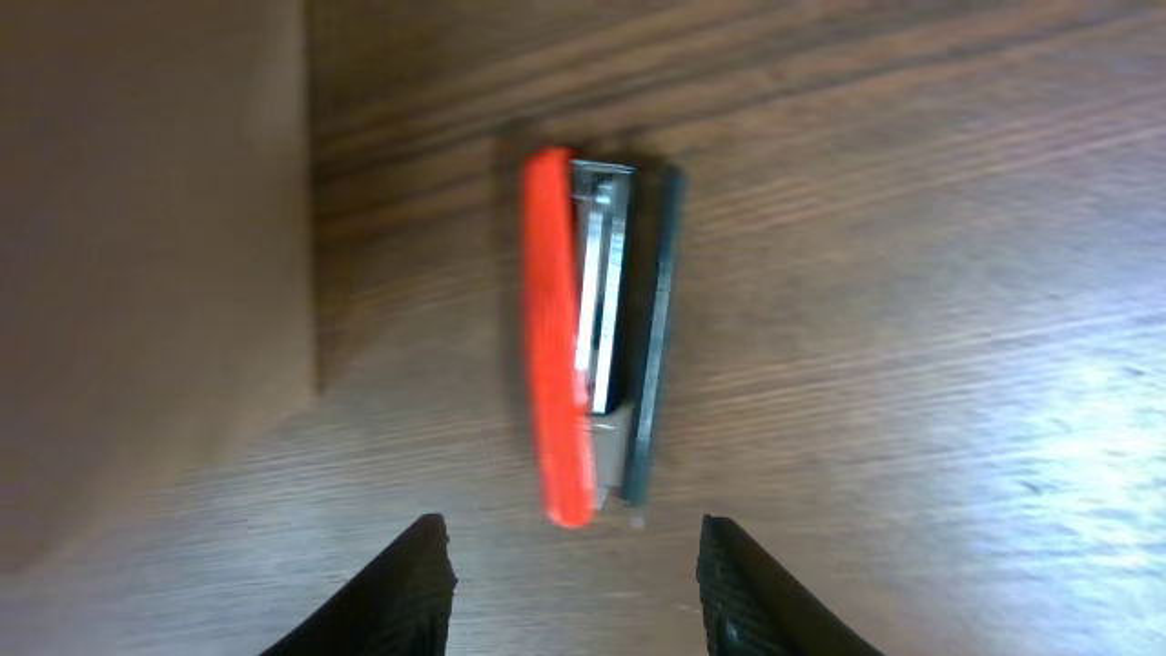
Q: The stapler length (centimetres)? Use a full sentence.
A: In real life, the stapler is about 10.1 centimeters long.
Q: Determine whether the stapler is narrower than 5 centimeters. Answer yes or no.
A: Yes
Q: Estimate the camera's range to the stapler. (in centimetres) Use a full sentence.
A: From the look of it, the stapler is 15.1 centimeters from the camera.
